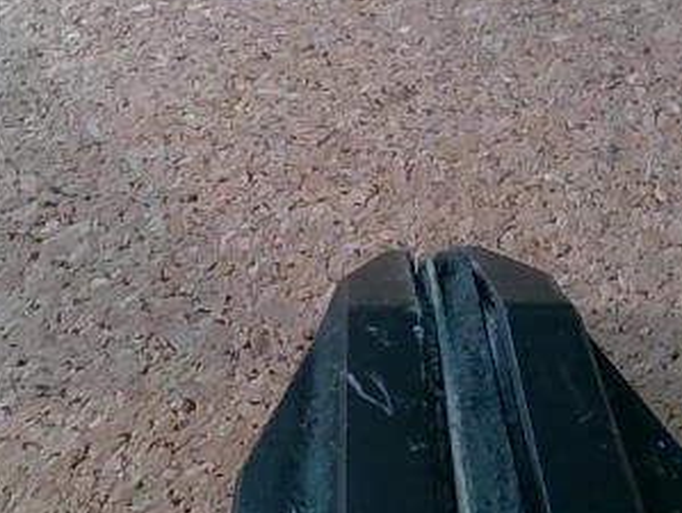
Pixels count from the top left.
**Question:** Checking: how far is the spot at pixel (299, 90) from my camera right now? In millimeters, please. A rough figure will do. Number only.
**Answer:** 136

**Question:** depth of the spot at pixel (655, 222)
In millimeters, please. A rough figure will do. Number only.
**Answer:** 123

**Question:** the depth at the spot at pixel (505, 178)? In millimeters, please. A rough figure will do. Number only.
**Answer:** 126

**Question:** Which has more distance from the camera: the spot at pixel (512, 94) or the spot at pixel (10, 432)?
**Answer:** spot at pixel (512, 94)

